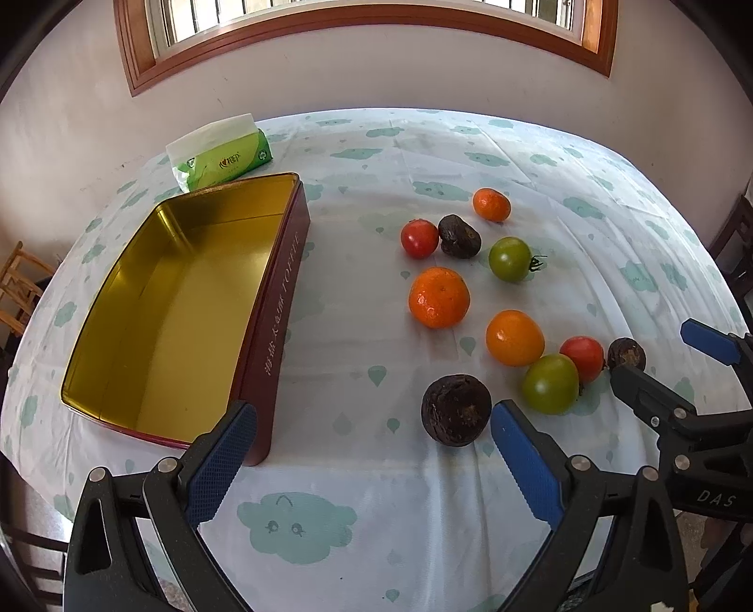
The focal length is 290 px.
Is the list [the green tomato at (550, 381), the red tomato at (419, 237)] already sorted by image x from smallest to largest, with x growing rightward?
Answer: No.
Coming at the red tomato at (419, 237) from the same side as the green tomato at (550, 381): is that the left or right in the camera image?
Answer: Right.
